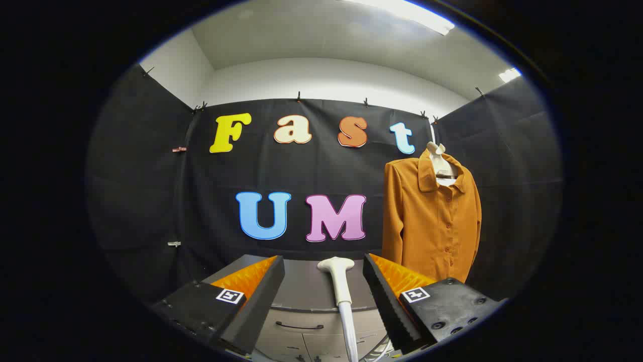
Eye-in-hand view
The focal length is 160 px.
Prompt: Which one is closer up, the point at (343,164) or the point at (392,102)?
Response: The point at (343,164).

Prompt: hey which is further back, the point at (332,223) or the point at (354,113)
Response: The point at (354,113).

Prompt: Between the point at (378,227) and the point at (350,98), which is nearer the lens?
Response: The point at (378,227).

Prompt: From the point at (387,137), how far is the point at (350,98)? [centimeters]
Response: 46.3 cm.

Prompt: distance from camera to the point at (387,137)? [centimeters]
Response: 110.4 cm.

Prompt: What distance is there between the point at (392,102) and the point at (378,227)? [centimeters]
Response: 120.0 cm.

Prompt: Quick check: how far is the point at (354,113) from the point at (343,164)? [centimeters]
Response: 47.0 cm.

